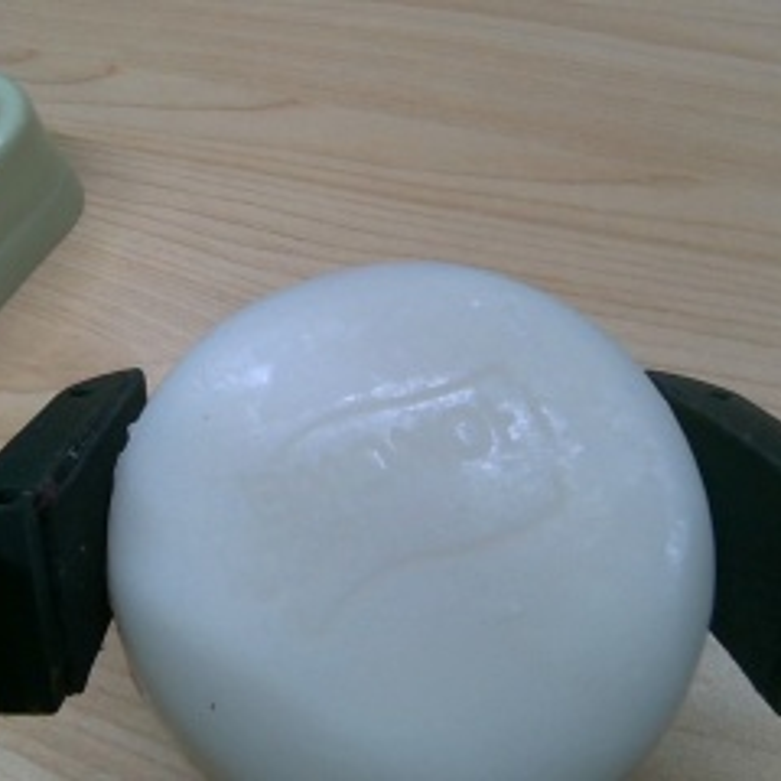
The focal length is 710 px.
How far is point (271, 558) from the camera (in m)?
0.071
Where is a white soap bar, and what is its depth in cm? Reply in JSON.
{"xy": [411, 564], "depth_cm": 7.0}
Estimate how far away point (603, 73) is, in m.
0.208
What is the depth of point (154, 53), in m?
0.233
